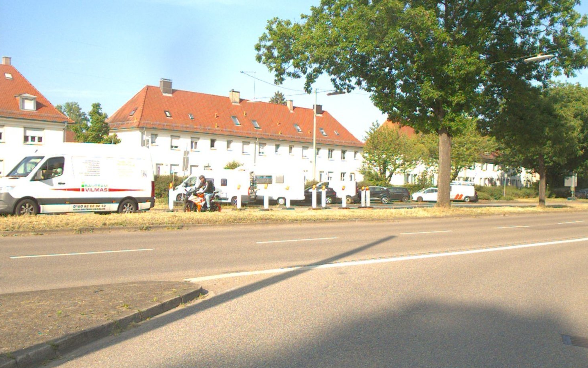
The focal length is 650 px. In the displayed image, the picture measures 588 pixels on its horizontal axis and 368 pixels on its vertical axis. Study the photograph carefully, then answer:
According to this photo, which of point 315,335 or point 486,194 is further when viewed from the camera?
point 486,194

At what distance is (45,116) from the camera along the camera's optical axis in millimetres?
58089

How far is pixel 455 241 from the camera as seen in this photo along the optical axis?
18.5m

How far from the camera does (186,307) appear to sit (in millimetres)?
7939

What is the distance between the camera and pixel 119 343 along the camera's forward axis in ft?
20.2

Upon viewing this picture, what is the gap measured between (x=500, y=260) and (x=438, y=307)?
6399mm

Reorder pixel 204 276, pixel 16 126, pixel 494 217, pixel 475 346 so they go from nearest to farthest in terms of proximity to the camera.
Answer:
pixel 475 346, pixel 204 276, pixel 494 217, pixel 16 126

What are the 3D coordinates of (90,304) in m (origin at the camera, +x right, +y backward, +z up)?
(-2.35, -7.46, -1.32)

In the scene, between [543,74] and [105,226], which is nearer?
[105,226]

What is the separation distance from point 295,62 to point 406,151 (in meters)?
44.3

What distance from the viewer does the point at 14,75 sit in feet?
197

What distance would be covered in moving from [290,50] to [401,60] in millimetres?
5519

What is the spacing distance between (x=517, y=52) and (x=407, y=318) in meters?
26.5

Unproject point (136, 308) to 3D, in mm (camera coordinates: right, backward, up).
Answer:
(-1754, -7195, -1322)

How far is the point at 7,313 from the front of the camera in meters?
6.76

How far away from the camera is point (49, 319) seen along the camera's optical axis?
6593 millimetres

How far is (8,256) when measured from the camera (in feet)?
39.9

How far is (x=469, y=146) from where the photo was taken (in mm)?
74228

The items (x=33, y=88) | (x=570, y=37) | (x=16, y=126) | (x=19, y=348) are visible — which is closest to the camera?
(x=19, y=348)

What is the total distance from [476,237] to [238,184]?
27771 mm

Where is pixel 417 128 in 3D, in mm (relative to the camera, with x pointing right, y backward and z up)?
(5756, -30216, 2487)

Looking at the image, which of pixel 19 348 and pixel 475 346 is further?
pixel 475 346

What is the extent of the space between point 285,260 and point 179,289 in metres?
4.54
